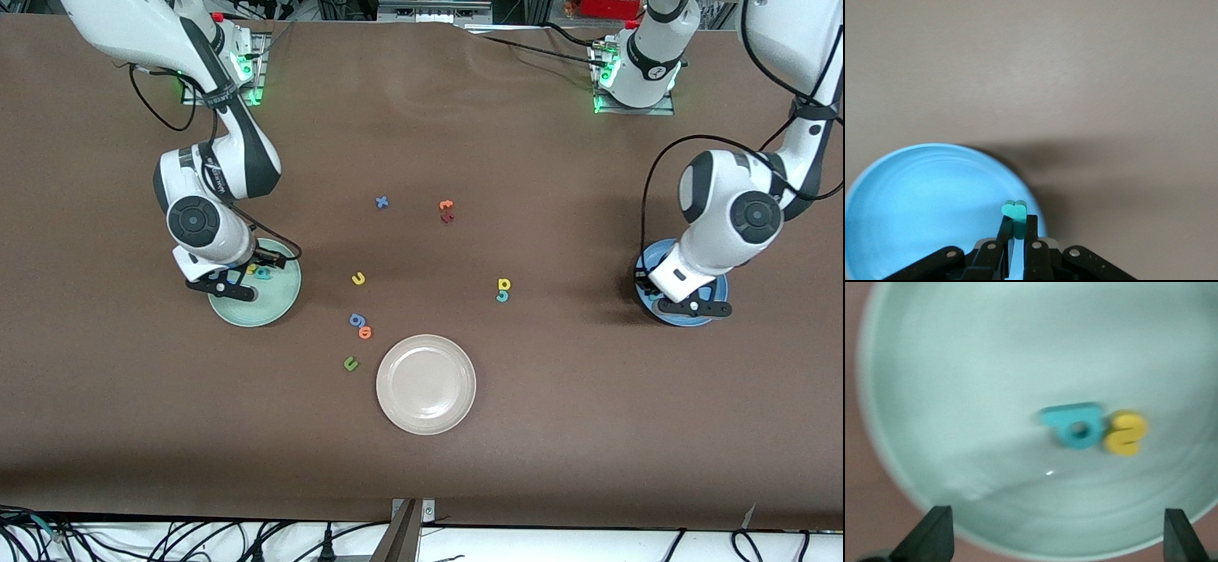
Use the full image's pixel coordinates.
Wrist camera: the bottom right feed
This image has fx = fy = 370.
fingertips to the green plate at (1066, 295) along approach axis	0.029 m
